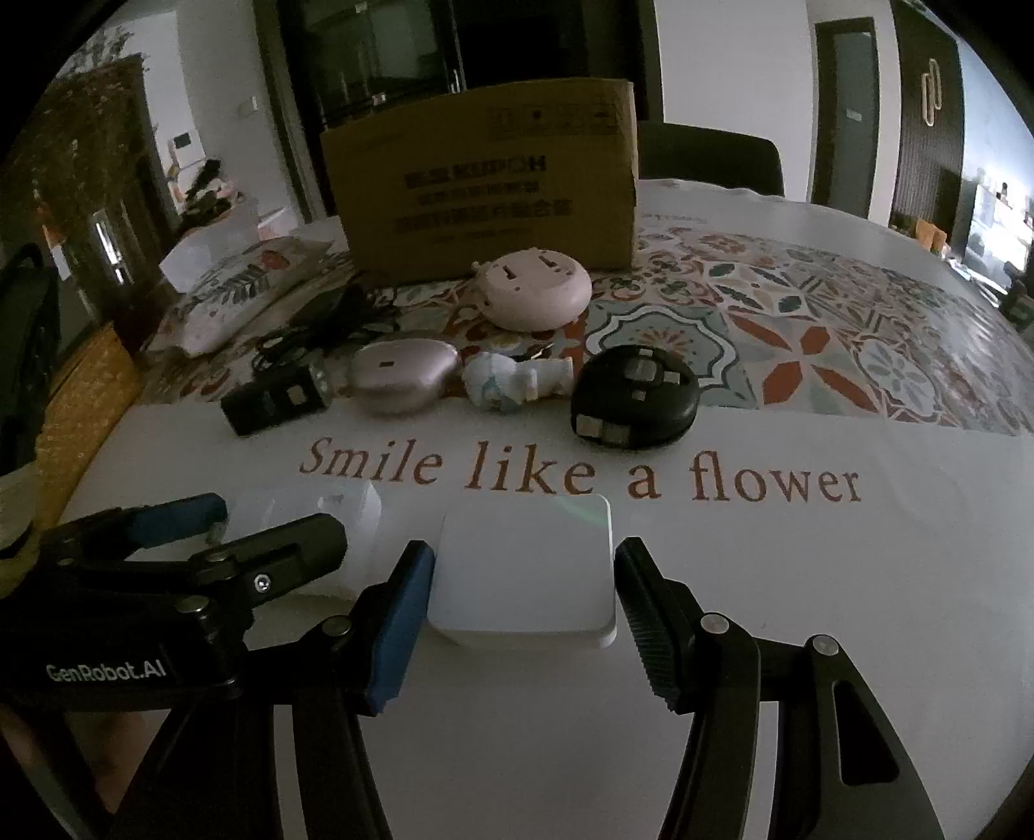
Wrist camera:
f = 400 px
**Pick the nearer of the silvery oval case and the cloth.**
The silvery oval case.

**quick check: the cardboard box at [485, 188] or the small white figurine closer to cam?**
The small white figurine.

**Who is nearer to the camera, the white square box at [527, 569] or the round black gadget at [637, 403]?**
The white square box.

